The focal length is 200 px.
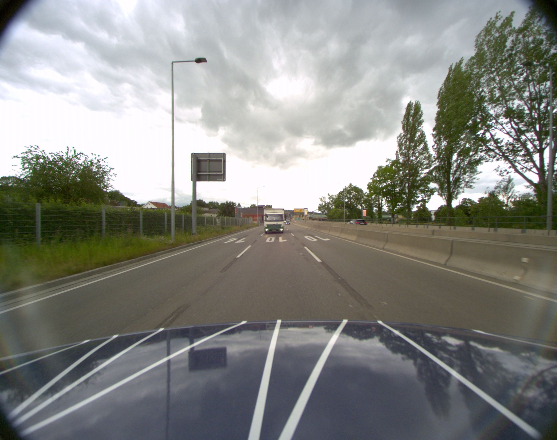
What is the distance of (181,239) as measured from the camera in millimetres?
13776

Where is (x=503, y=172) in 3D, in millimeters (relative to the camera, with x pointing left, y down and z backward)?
(-22613, -5009, -19724)

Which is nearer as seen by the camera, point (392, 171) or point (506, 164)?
point (506, 164)

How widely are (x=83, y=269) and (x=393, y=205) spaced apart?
4033 cm

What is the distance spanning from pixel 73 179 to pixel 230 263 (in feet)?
97.2

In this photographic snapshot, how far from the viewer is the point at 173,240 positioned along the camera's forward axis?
1190cm

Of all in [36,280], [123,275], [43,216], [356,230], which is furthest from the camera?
[356,230]

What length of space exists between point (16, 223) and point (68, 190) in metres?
24.9

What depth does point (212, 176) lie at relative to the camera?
17.2 metres

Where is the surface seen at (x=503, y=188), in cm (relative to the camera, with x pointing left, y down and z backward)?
(-2592, -389, -2262)

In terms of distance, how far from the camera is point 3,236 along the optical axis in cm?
699

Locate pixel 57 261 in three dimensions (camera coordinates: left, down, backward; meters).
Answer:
(6.55, 1.15, -5.76)

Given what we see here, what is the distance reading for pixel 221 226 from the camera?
26.9m

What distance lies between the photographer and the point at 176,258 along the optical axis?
9106mm

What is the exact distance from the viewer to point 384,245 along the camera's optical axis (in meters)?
9.59

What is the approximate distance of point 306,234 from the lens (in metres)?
20.5

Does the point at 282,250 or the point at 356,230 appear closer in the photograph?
the point at 282,250

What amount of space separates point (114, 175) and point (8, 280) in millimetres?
33943

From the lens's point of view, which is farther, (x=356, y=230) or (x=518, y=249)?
(x=356, y=230)

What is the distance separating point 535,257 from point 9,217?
1535 cm

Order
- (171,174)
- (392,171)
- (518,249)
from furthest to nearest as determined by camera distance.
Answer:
(392,171) → (171,174) → (518,249)

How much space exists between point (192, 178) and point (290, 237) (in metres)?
10.1

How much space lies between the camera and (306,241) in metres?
14.4
